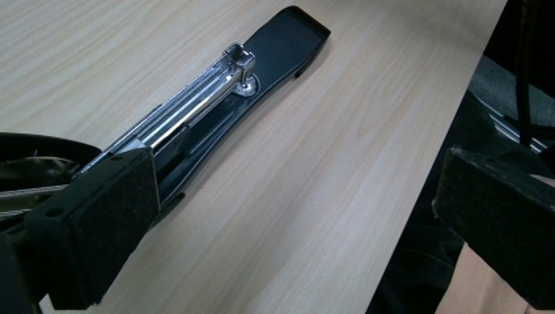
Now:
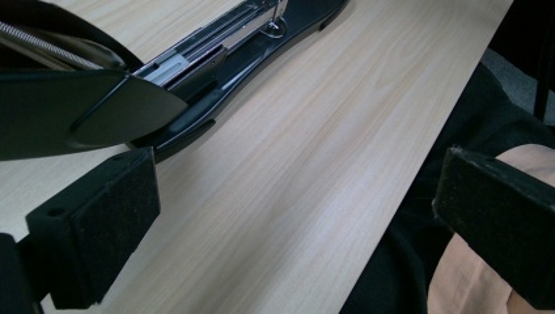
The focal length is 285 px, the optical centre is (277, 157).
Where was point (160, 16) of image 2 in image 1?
[123, 78]
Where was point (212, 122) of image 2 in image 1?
[182, 196]
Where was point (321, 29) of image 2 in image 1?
[297, 76]
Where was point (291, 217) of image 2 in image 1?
[269, 296]
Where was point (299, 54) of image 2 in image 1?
[273, 107]
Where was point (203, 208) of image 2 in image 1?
[174, 296]
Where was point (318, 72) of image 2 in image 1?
[295, 126]
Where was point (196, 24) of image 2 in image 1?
[163, 83]
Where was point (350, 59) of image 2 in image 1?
[328, 107]
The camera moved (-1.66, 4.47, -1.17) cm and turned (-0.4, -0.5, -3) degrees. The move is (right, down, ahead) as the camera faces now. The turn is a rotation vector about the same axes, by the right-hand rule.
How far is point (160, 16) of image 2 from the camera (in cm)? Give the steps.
In image 1: (123, 78)
Lens distortion: small
With the camera's turn undone = (123, 78) rotated by (0.4, 0.5, 3) degrees = (130, 68)
Disparity in y = 68 - 16 = 52 px
Pixels from centre = 68 - 157 = -89 px
Depth = (focal length × move down - pixels from centre × move ahead) / disparity = (285 × 4.47 - (-89) × (-1.17)) / 52 = (1273.95 - 104.13) / 52 = 1169.82 / 52 = 22.5 cm
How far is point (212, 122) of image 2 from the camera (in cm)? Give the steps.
In image 1: (182, 196)
Lens distortion: small
With the camera's turn undone = (182, 196) rotated by (0.4, 0.5, 3) degrees = (183, 189)
Disparity in y = 189 - 122 = 67 px
Pixels from centre = 189 - 157 = 32 px
Depth = (focal length × move down - pixels from centre × move ahead) / disparity = (285 × 4.47 - 32 × (-1.17)) / 67 = (1273.95 - (-37.44)) / 67 = 1311.39 / 67 = 19.6 cm
